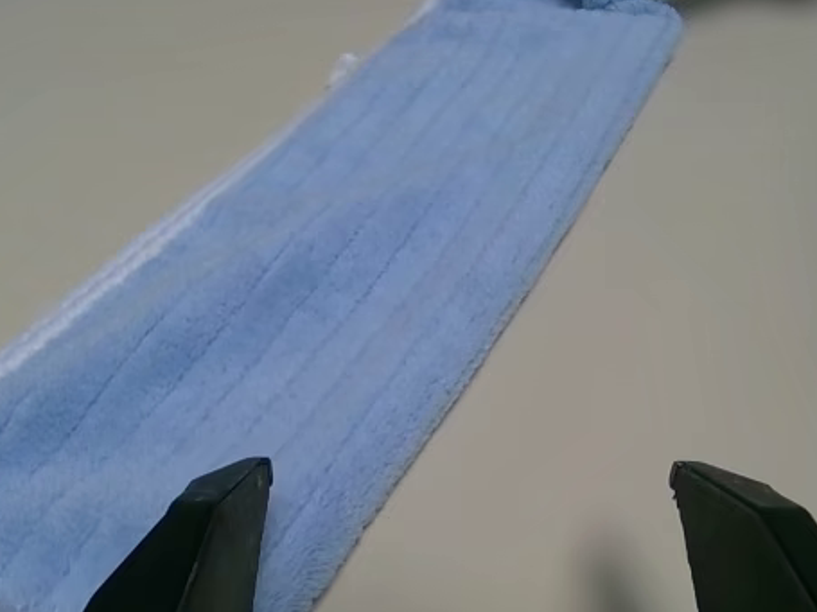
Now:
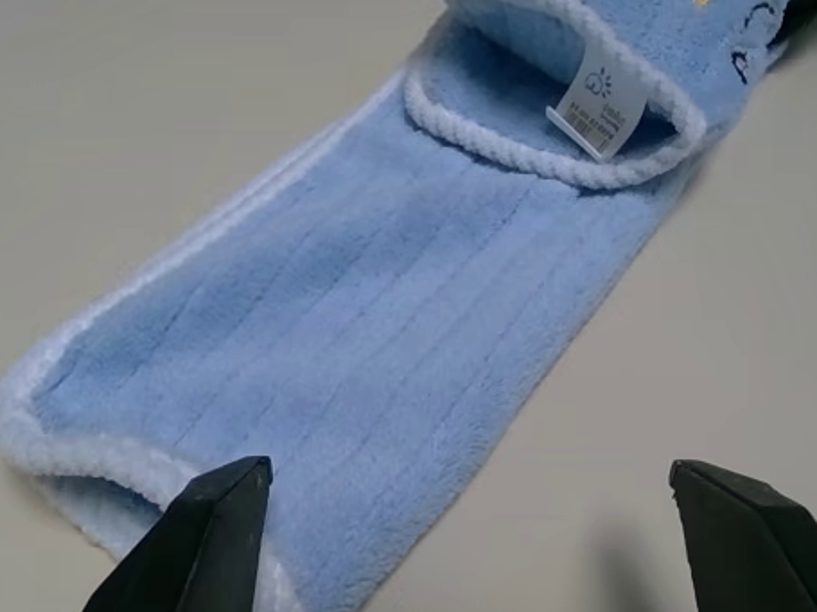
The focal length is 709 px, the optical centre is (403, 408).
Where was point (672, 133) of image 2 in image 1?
moved
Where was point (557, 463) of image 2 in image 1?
[427, 553]
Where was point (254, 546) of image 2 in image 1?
on the gripper
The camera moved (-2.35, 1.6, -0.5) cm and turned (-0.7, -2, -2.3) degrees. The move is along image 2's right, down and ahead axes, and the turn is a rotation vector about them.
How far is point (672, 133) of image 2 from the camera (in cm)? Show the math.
Same point in image 1: it moved, so can't triangulate
Depth: about 15.9 cm
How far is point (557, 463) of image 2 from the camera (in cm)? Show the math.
Same point in image 1: (427, 553)
Lens distortion: small
Without the rotation = (427, 553) rotated by (0.7, 2, 2.3) degrees = (446, 546)
Disparity in x = 446 - 557 = -111 px
Pixels from centre = 446 - 403 = 43 px
Depth = (focal length * move right - pixels from centre * move ahead) / disparity = (709 * (-2.35) - 43 * (-0.5)) / (-111) = (-1666.15 - (-21.5)) / (-111) = -1644.65 / (-111) = 14.8 cm
